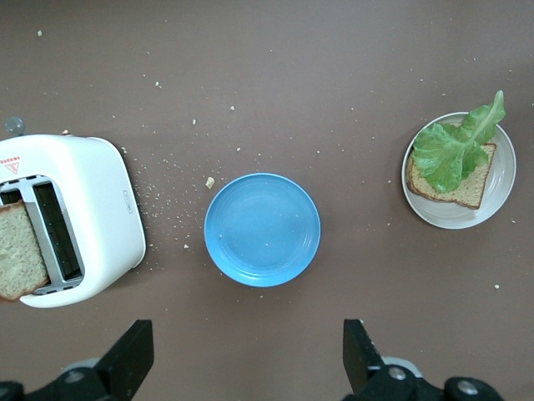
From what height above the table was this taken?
0.562 meters

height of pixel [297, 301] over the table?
0.000 meters

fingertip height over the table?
0.407 meters

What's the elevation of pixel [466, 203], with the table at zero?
0.023 meters

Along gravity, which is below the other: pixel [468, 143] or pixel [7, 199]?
Pixel [468, 143]

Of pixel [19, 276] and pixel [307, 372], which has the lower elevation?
Pixel [307, 372]

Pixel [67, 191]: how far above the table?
0.163 meters

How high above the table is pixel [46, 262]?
0.157 meters

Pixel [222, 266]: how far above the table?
0.021 meters

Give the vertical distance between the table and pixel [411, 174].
0.021 meters

